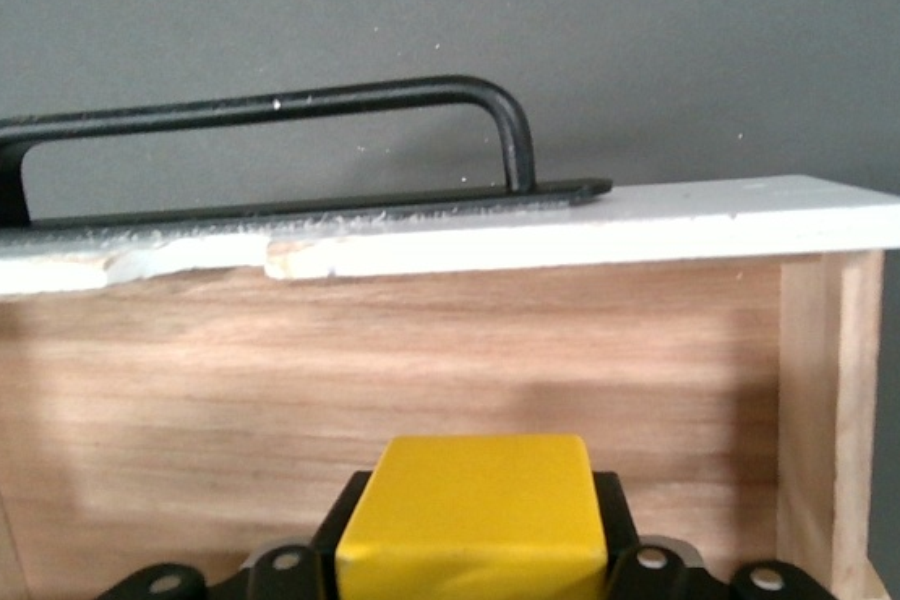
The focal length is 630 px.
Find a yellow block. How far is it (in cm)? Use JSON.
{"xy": [471, 552], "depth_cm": 10.4}
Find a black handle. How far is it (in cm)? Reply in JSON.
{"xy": [13, 135], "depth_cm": 17.4}
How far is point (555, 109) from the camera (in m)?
0.301
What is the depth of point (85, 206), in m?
0.333
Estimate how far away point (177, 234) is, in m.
0.156
